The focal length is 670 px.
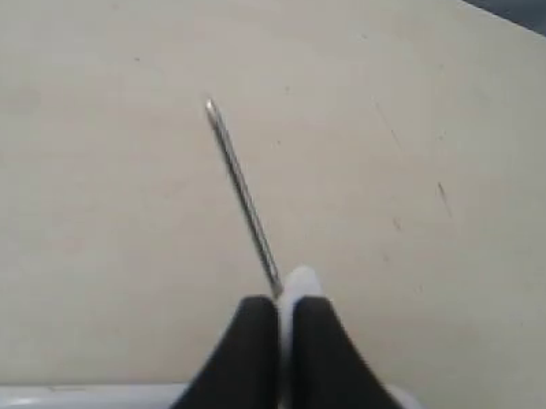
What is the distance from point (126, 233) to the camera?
29.7 centimetres

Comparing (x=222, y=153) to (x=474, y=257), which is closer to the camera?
(x=222, y=153)

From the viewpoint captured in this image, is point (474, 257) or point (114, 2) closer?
point (114, 2)

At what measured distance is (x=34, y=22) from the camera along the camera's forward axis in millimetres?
304

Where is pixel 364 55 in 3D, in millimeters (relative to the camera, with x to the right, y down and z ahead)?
(63, -103, 457)

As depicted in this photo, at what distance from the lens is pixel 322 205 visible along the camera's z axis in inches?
14.93

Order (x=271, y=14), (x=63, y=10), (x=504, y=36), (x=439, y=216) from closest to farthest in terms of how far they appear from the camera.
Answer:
(x=63, y=10) < (x=271, y=14) < (x=439, y=216) < (x=504, y=36)

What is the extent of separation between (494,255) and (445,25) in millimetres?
197

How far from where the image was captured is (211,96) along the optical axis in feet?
1.168

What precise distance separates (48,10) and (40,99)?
0.048m

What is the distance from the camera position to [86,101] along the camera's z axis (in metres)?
0.307

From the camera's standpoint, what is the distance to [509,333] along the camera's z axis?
17.41 inches

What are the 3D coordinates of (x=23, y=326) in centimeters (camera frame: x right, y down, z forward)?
(-9.3, 4.5, 25.8)

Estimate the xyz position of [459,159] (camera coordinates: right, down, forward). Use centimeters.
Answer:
(13.4, -3.3, 48.3)

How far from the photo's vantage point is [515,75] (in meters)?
0.585

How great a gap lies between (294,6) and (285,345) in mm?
359

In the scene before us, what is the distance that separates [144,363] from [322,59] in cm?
23.0

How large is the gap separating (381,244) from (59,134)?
196 mm

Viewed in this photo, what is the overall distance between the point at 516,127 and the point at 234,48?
283 mm

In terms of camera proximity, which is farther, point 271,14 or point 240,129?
point 271,14

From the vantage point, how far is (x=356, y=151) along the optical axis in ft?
1.361

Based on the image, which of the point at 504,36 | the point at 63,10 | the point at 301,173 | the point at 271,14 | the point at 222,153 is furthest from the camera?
the point at 504,36

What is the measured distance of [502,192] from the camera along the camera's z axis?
501mm
